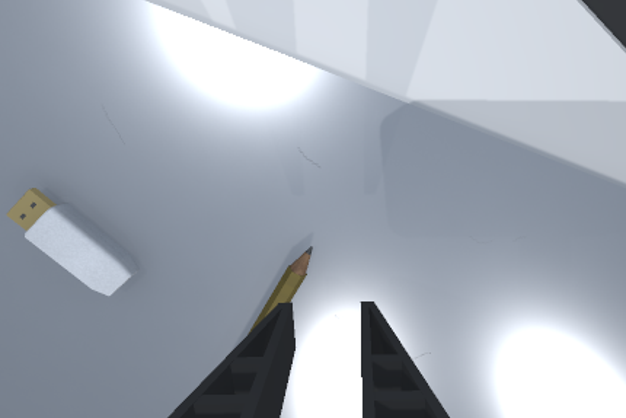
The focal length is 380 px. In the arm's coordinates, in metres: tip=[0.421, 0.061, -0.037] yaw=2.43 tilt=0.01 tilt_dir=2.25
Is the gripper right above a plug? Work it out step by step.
Plug: pixel (73, 242)
Going straight down, the gripper lands at: (334, 270)
Gap right in the image ≈ -0.092 m
Gap up in the image ≈ 0.017 m
Image right, in the arm's axes = (cos(yaw), sin(yaw)) = (cos(2.43), sin(2.43)) = (-0.757, 0.653)
Image up, in the arm's axes = (-sin(yaw), cos(yaw)) = (-0.653, -0.757)
Move = gap right × image right + gap up × image up = -0.092 × (-0.757, 0.653) + 0.017 × (-0.653, -0.757) = (0.059, -0.073) m
New position = tip + move = (0.421, 0.061) + (0.059, -0.073) = (0.480, -0.012) m
Length of the move = √(0.059² + (-0.073)²) = 0.094 m
Lined up (within 0.02 m)? 0.094 ≥ 0.02, so no
